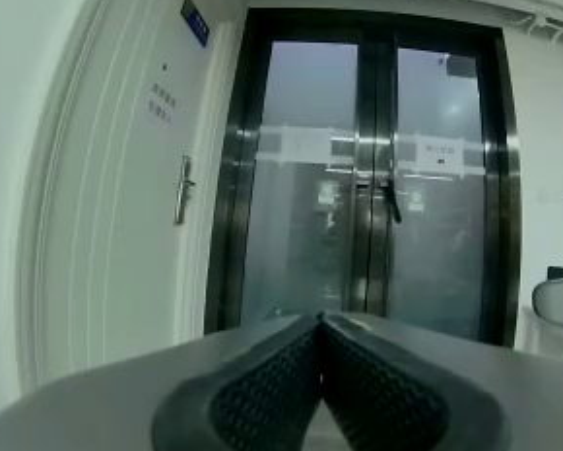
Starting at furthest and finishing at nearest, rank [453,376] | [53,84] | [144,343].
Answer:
[144,343], [53,84], [453,376]

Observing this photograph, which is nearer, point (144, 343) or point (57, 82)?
point (57, 82)

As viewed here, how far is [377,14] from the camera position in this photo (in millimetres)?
1612

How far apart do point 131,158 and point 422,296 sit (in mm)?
1692

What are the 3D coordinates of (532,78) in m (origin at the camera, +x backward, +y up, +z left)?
(-1.428, 0.959, -1.742)

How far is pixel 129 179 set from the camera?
1.012 m

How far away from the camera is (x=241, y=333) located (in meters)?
0.101

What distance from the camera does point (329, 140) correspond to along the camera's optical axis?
1.778m

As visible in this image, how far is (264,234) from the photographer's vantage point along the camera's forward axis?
1.844m

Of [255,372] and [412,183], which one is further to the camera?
[412,183]

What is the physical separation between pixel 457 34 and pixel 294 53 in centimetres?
121.1

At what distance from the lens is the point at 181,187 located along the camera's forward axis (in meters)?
1.390

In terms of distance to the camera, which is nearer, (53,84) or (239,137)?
(53,84)

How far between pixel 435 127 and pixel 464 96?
342mm

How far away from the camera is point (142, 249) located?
1157 millimetres

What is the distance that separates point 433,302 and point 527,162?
1.077 metres

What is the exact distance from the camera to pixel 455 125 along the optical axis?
164.0 centimetres

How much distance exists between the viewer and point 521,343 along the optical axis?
4.801 feet

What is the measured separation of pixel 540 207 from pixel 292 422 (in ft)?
6.928

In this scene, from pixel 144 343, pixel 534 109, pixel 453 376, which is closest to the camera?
pixel 453 376

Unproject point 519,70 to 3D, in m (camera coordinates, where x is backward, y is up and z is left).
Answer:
(-1.444, 1.013, -1.637)

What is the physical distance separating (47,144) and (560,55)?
2.960m

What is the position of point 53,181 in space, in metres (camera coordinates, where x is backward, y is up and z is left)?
(-0.676, 0.093, 0.604)
